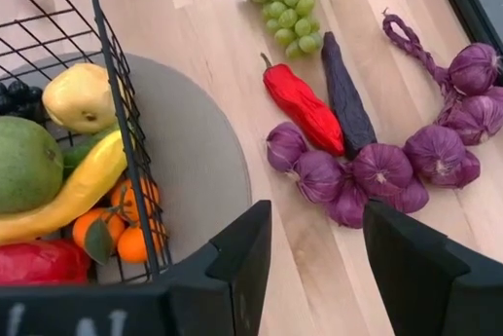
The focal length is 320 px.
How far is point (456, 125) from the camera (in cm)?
30.6
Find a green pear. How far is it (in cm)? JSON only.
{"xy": [17, 164], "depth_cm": 24.2}
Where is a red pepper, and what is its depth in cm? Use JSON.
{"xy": [301, 105], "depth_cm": 33.7}
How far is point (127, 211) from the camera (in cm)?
30.1
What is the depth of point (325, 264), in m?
0.328
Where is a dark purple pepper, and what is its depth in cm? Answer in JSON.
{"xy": [346, 96], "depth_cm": 33.7}
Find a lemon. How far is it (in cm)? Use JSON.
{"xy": [79, 96], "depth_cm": 29.6}
